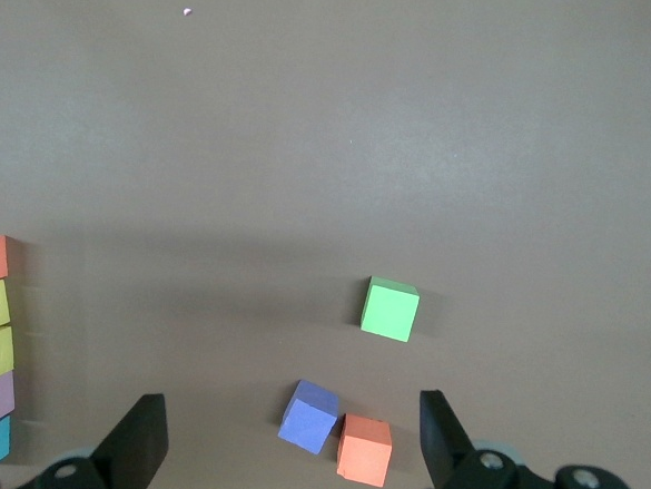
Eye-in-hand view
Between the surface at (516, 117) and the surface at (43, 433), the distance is 80 centimeters.
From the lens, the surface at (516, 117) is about 55 centimeters away.
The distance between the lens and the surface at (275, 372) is 61 centimeters.
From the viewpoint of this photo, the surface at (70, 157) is 58 centimeters away.
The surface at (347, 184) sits 57 centimeters from the camera.
